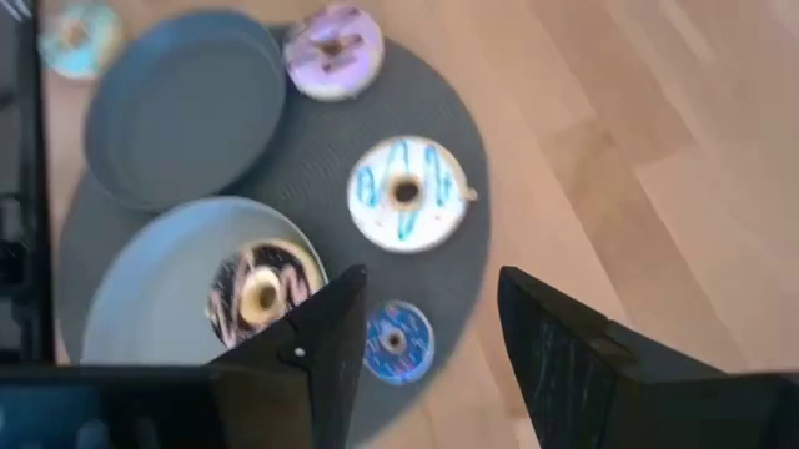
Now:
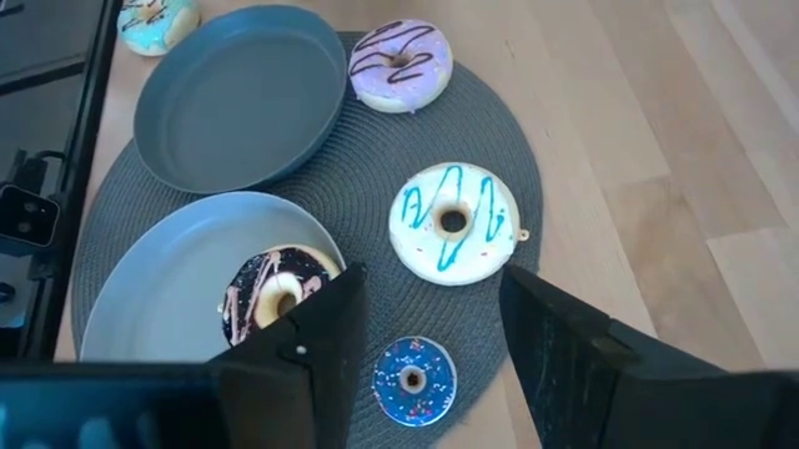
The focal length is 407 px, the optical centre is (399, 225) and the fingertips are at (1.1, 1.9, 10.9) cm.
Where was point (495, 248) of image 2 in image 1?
[447, 211]
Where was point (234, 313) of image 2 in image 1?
[220, 314]
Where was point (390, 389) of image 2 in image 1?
[375, 354]
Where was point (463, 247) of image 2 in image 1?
[418, 215]
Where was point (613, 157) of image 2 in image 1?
[543, 107]
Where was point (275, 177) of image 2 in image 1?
[234, 179]
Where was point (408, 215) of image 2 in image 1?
[365, 194]
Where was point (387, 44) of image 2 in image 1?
[318, 33]
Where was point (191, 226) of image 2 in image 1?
[163, 241]
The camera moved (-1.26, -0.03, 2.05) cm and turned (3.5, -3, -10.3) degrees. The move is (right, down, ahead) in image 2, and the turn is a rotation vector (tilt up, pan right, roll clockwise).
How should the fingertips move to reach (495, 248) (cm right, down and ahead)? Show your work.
Same point in image 1: (447, 211)
Lens distortion: small
Corrected for the turn = (447, 211) rotated by (-3.5, 3, 10.3) degrees = (468, 247)
Parallax in x = 468 - 495 = -27 px
Pixels from centre = 468 - 399 = 69 px
Depth = (focal length × move right - pixels from centre × move ahead) / parallax = (407 × (-1.26) - 69 × 2.05) / (-27) = (-512.82 - 141.45) / (-27) = -654.27 / (-27) = 24.2 cm
Right of the camera = (x - centre x) × depth / focal length = (495 - 399) × 24.2 / 407 = 5.7 cm
Down from the camera = (y - centre y) × depth / focal length = (248 - 225) × 24.2 / 407 = 1.4 cm
Offset = (right, down, depth) - fingertips = (5.7, 1.4, 24.2) - (1.1, 1.9, 10.9) = (4.6, -0.5, 13.3) cm
Between the fingers? no
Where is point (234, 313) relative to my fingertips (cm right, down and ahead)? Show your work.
Same point in image 1: (220, 314)
Lens distortion: small
Corrected for the turn = (220, 314) rotated by (-3.5, 3, 10.3) degrees = (228, 307)
Parallax in x = 228 - 234 = -6 px, too small to triangulate
Estimated depth ≈ 25.2 cm
Right of the camera = (x - centre x) × depth / focal length = (234 - 399) × 25.2 / 407 = -10.2 cm
Down from the camera = (y - centre y) × depth / focal length = (313 - 225) × 25.2 / 407 = 5.4 cm
Offset = (right, down, depth) - fingertips = (-10.2, 5.4, 25.2) - (1.1, 1.9, 10.9) = (-11.3, 3.5, 14.3) cm
Between the fingers? no
